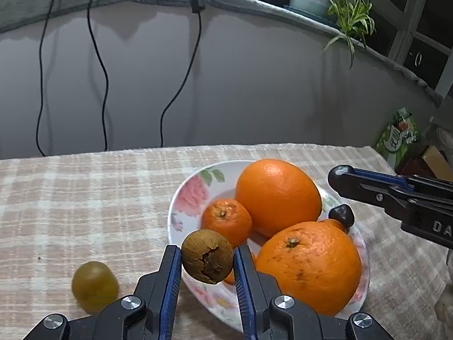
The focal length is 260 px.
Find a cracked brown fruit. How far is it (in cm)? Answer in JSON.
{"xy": [207, 251], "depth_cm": 11.5}
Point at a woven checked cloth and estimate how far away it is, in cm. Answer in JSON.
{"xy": [65, 213], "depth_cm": 20.5}
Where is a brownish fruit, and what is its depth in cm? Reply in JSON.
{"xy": [94, 282], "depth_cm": 14.3}
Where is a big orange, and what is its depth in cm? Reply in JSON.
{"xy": [312, 259], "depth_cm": 14.0}
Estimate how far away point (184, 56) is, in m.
0.41
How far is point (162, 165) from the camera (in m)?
0.28
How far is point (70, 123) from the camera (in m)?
0.42
